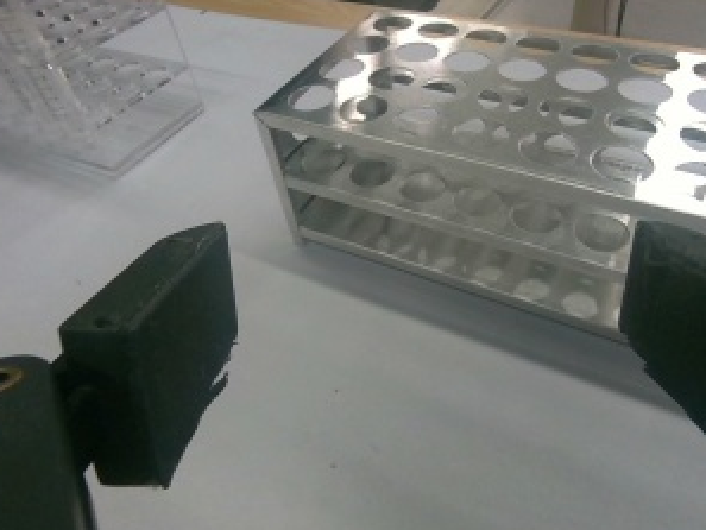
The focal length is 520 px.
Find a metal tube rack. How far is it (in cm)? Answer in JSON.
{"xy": [486, 139], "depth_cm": 17.5}
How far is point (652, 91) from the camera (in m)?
0.19
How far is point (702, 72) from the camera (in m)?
0.20
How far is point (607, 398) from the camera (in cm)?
18.8
